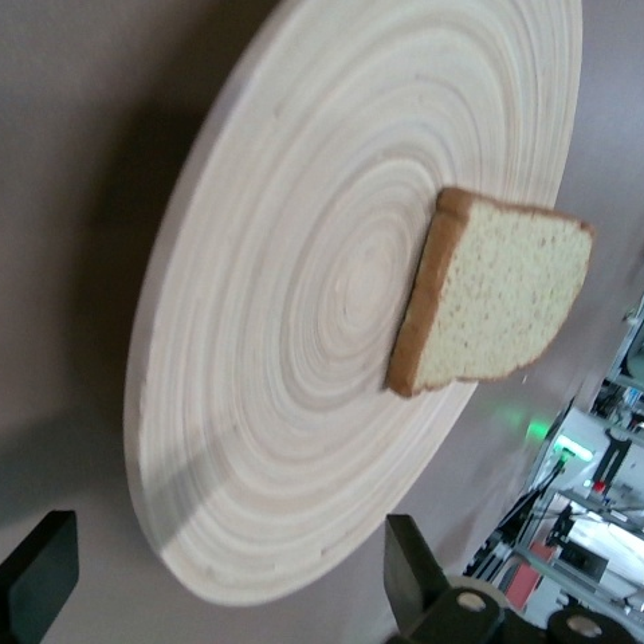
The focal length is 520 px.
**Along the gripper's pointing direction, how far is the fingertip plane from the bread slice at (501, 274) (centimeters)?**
13.1 cm

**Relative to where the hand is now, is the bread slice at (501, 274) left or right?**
right

